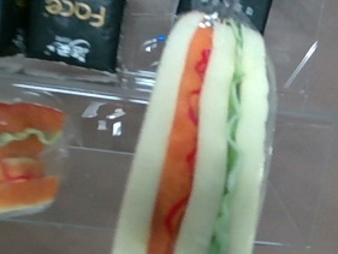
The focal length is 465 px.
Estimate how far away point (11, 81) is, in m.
0.229
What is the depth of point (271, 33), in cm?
38.7
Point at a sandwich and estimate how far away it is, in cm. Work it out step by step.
Position in the image: (192, 195)
Edges: (127, 179), (262, 206)
Size in the image = √((262 − 127)² + (206 − 179)²) = 138 px
True size ≈ 5.4 cm
Depth = focal length × true size / size in the image = 465 × 5.4 / 138 = 18.2 cm
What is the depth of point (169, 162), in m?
0.184
